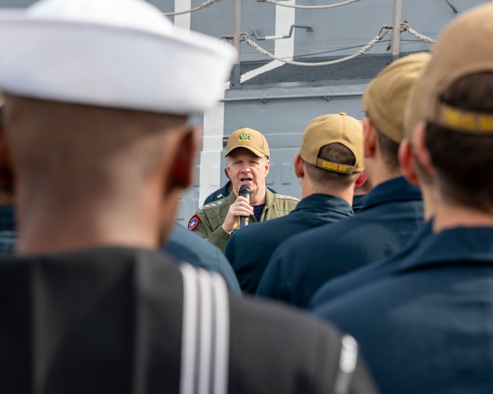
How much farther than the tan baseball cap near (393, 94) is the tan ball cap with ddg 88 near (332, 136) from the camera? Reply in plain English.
0.41 m farther.
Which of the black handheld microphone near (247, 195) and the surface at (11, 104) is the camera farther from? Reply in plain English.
The black handheld microphone near (247, 195) is deeper.
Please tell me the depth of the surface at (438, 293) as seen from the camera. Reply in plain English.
Its depth is about 2.21 m.
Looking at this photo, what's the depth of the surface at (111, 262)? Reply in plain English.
Looks like 1.99 m.
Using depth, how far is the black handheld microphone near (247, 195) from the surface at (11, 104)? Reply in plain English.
That's roughly 2.30 m.
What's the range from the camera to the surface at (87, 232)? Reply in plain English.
Its depth is about 2.01 m.
